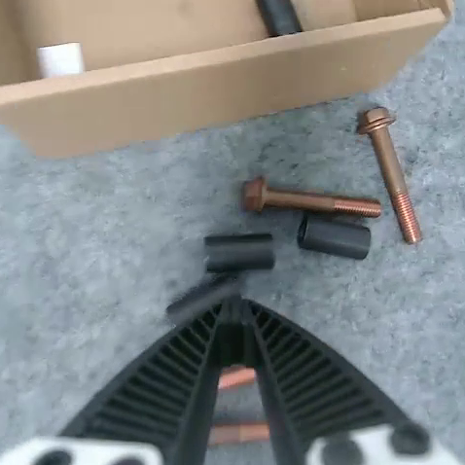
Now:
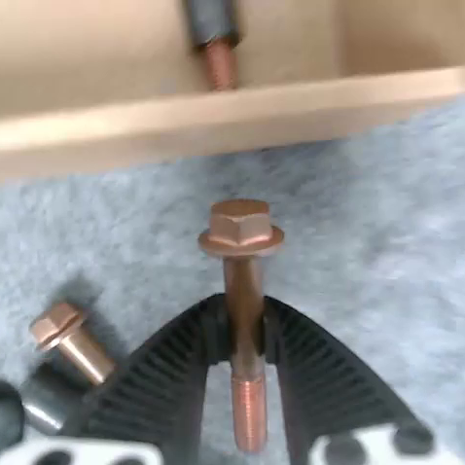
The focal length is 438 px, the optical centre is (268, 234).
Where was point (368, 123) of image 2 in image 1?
[392, 62]
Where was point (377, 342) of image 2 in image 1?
[424, 230]
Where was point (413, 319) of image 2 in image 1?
[447, 212]
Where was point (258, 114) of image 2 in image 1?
[338, 36]
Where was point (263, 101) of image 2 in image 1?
[339, 29]
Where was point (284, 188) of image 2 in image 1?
[341, 128]
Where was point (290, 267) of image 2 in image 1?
[353, 180]
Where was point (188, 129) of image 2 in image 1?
[301, 50]
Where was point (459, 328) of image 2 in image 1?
out of view
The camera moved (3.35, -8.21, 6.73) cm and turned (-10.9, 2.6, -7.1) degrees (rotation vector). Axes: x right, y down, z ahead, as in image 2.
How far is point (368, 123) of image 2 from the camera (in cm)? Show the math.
In image 1: (392, 62)
Lens distortion: small
Without the rotation = (392, 62) rotated by (10.9, -2.6, 7.1) degrees = (409, -22)
Shift in y = -22 - 123 = -145 px
Pixels from centre = -22 - 234 = -256 px
Depth = (focal length * move down - pixels from centre * move ahead) / shift = (438 * (-8.21) - (-256) * 6.73) / (-145) = (-3595.98 - (-1722.88)) / (-145) = -1873.1 / (-145) = 12.9 cm
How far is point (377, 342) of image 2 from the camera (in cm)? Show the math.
In image 1: (424, 230)
Lens distortion: small
Without the rotation = (424, 230) rotated by (10.9, -2.6, 7.1) degrees = (409, 165)
Shift in y = 165 - 342 = -177 px
Pixels from centre = 165 - 234 = -69 px
Depth = (focal length * move down - pixels from centre * move ahead) / shift = (438 * (-8.21) - (-69) * 6.73) / (-177) = (-3595.98 - (-464.37)) / (-177) = -3131.61 / (-177) = 17.7 cm
